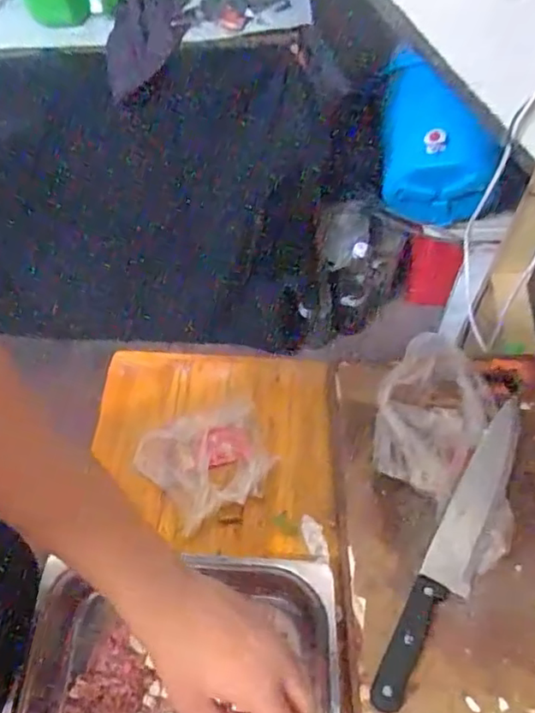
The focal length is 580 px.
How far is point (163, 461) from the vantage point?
0.62m

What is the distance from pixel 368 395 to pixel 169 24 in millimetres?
826

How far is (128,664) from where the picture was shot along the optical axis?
1.566 feet

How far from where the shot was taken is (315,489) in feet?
1.97

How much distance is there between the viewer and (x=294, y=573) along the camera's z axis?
1.643ft

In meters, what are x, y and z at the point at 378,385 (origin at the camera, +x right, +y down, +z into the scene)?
(0.117, 0.035, 0.650)

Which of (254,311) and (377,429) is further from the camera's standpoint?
(254,311)

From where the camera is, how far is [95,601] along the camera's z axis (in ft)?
1.66

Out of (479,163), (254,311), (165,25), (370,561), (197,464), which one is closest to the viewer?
(370,561)

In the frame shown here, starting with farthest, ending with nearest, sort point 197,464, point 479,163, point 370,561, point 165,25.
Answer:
point 479,163 → point 165,25 → point 197,464 → point 370,561

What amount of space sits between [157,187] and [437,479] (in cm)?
98.0

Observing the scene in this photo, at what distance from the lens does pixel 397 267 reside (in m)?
1.50

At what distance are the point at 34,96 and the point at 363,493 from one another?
1039mm

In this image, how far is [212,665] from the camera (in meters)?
0.36

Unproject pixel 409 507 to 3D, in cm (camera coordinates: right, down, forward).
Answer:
(13.4, 14.8, 57.3)

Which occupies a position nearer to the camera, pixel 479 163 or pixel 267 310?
pixel 479 163

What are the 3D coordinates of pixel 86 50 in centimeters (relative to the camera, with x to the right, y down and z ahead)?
(-33.8, -55.7, 108.8)

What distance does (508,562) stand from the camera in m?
0.55

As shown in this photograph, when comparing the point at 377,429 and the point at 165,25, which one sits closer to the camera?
the point at 377,429

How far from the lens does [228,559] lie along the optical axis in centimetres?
51.3

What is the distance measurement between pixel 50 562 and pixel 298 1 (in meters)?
1.03

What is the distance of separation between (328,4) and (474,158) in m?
0.40

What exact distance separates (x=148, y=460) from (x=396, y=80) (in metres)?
0.85
